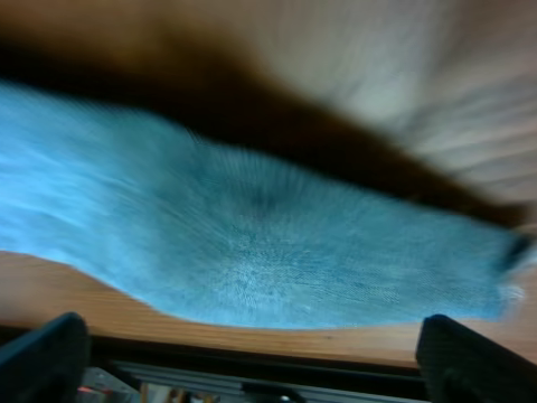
Sideways, where's the denim at (321, 230) compared to the fingertips? Use a full sentence.
For the fingers to line up with the denim at (321, 230), the hand should shift 27 mm to the right.

I'd like to know the vertical offset, gripper frame, from my fingers' line to the denim at (321, 230). Use a full sentence.
Seen from the wrist camera, the denim at (321, 230) sits off the gripper axis vertically, at 1 mm up.

